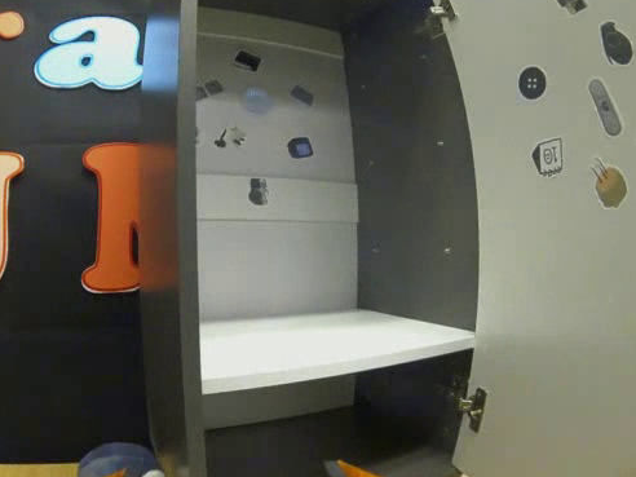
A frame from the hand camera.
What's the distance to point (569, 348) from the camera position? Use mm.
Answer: 347 millimeters
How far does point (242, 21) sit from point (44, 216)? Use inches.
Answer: 21.2 inches
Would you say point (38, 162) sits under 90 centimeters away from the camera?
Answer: Yes
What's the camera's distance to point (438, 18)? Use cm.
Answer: 51.4 centimeters
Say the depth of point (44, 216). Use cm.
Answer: 59.2 centimeters
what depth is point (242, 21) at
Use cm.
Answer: 67.1 centimeters
